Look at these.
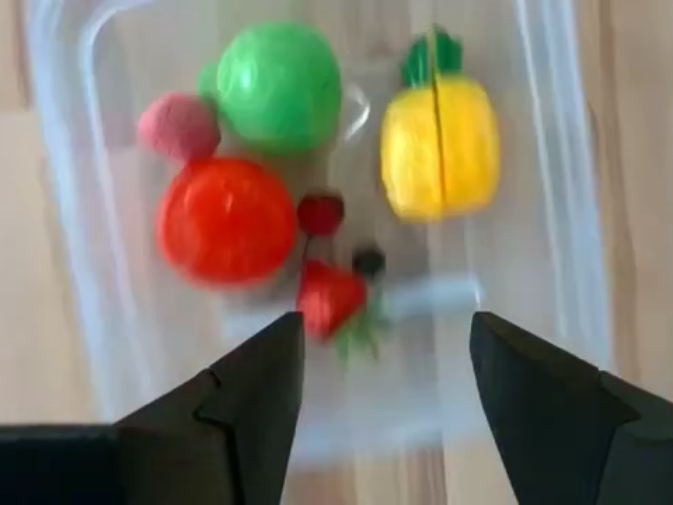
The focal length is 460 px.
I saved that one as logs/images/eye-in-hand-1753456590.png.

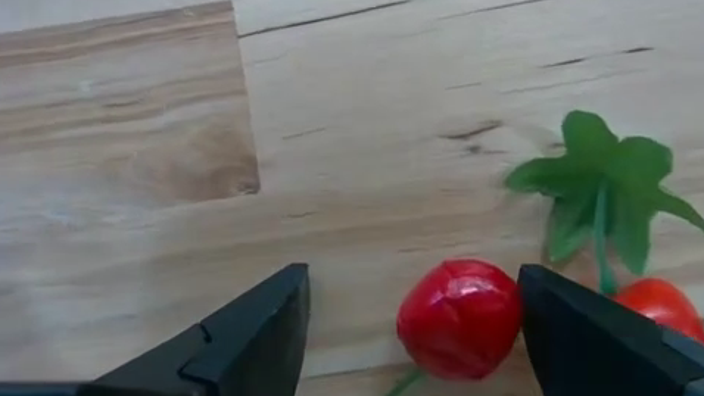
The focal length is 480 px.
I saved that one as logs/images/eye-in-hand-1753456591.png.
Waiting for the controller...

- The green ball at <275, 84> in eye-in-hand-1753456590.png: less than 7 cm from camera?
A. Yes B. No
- B
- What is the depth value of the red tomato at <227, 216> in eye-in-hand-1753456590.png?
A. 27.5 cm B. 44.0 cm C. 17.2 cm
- C
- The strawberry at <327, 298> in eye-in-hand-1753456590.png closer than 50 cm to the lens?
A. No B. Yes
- B
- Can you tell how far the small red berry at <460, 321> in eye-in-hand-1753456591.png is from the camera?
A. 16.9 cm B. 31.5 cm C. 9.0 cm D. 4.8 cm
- C
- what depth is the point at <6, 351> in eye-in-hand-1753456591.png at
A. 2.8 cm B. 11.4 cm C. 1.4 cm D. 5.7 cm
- B
